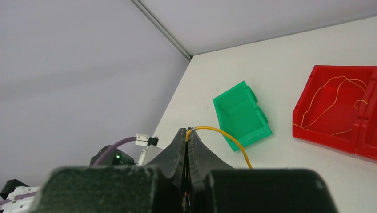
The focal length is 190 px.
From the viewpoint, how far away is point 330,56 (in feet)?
1.79

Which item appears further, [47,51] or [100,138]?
[100,138]

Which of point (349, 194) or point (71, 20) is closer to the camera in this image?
point (349, 194)

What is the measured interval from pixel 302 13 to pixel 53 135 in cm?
95.6

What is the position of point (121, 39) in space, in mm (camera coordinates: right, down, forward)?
(-297, -298, 835)

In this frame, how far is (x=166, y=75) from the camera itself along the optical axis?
3.289 ft

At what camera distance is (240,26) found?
2.516 feet

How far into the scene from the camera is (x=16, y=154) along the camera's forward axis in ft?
2.06

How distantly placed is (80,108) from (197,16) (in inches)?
23.92

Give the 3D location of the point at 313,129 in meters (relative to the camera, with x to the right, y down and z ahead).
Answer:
(0.304, 0.053, 0.467)

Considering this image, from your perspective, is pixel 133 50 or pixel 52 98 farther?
pixel 133 50

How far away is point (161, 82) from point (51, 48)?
0.48 meters

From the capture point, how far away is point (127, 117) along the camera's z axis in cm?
87.6

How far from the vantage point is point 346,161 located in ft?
1.31

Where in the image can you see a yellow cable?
(222, 132)

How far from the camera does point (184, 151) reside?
3.77 inches

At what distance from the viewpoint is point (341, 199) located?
374 millimetres

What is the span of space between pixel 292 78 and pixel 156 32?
66.7cm
